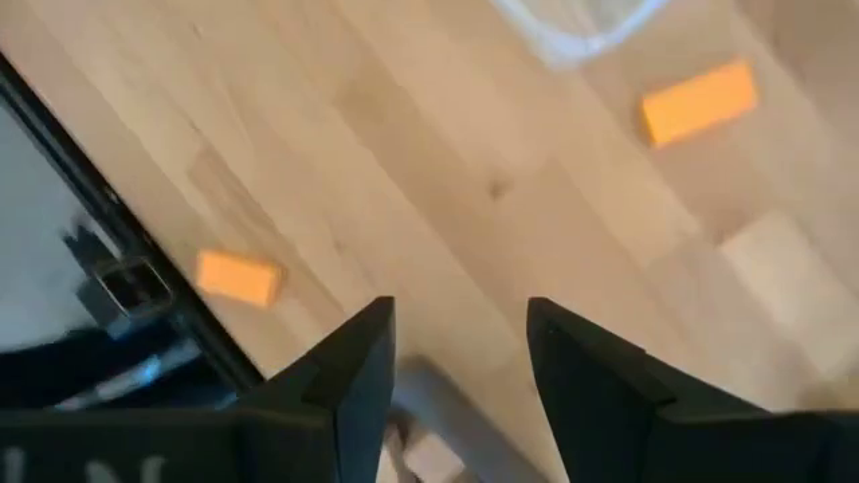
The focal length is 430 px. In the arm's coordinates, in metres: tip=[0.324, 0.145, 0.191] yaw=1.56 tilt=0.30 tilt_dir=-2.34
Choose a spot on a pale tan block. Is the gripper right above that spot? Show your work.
Pale tan block: at (777, 262)
Spot straight below the gripper: (505, 220)
Offset right in the image ≈ 0.172 m
Offset up in the image ≈ -0.023 m
Image right, in the arm's axes = (cos(yaw), sin(yaw)) = (cos(1.56), sin(1.56)) = (0.011, 1.000)
Image up, in the arm's axes = (-sin(yaw), cos(yaw)) = (-1.000, 0.011)
Move = offset right * image right + offset up * image up = 0.172 * (0.011, 1.000) + (-0.023) * (-1.000, 0.011) = (0.025, 0.172) m
New position = tip + move = (0.324, 0.145) + (0.025, 0.172) = (0.349, 0.317) m
Distance to move = sqrt(0.025^2 + 0.172^2) = 0.174 m
Lined up (within 0.02 m)? 0.174 >= 0.02, so no
